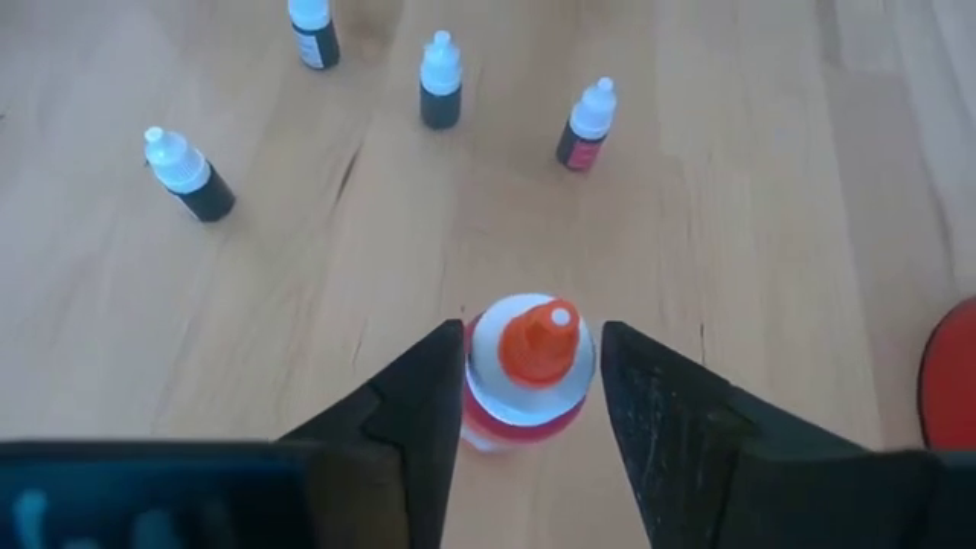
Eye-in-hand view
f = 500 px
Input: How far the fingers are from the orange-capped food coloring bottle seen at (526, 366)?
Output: Roughly 7 mm
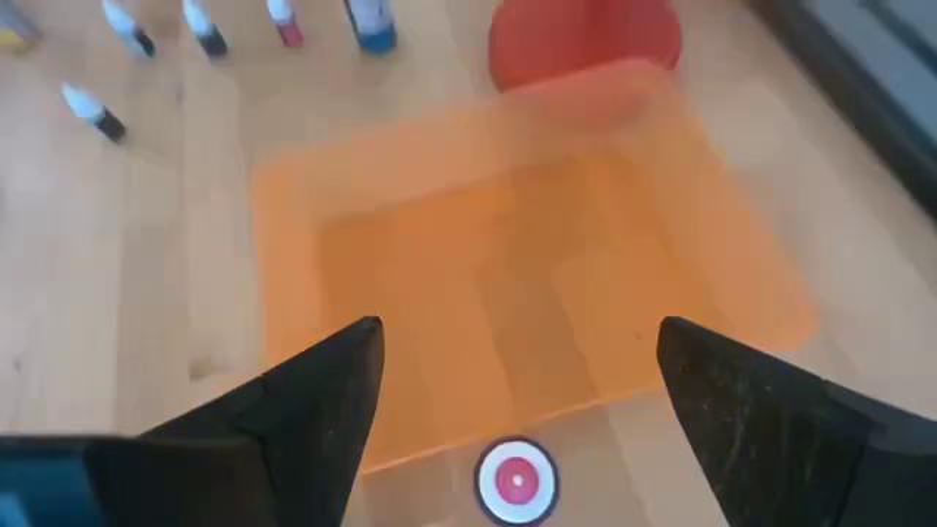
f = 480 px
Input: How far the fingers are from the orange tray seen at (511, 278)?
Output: Roughly 195 mm
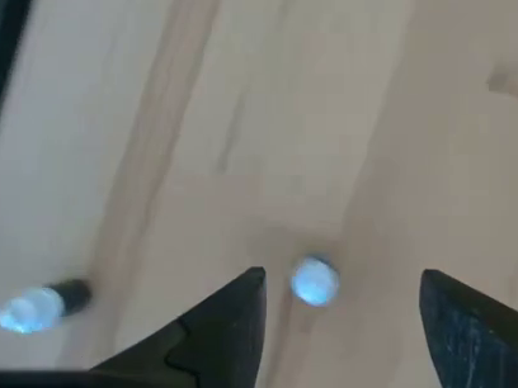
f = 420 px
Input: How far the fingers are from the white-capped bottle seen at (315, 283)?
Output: Roughly 62 mm
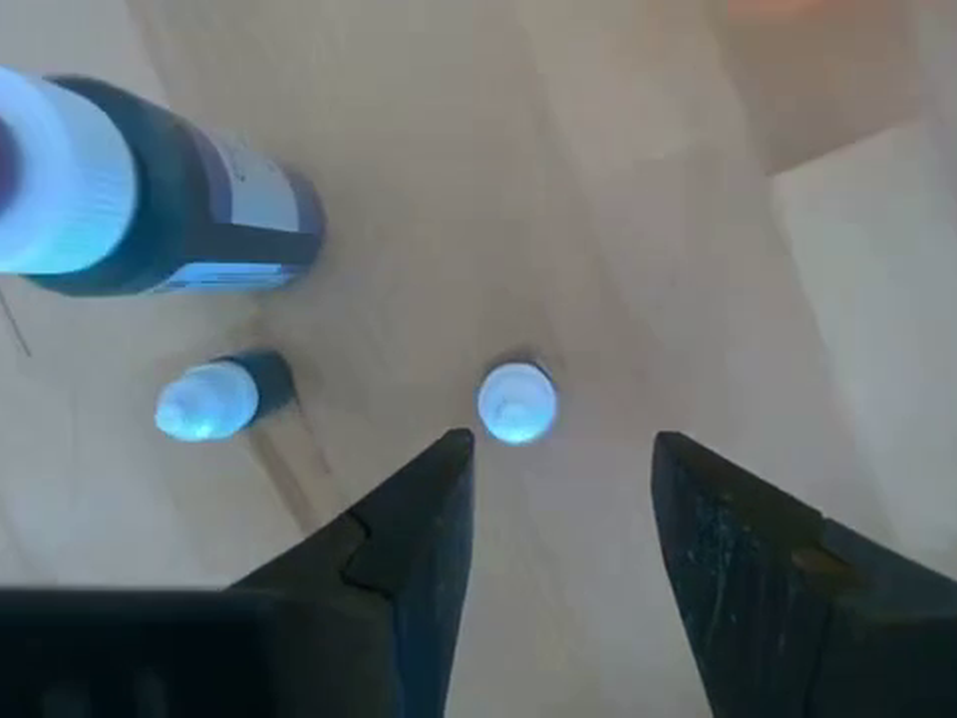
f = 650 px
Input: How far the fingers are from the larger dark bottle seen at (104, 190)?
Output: Roughly 79 mm
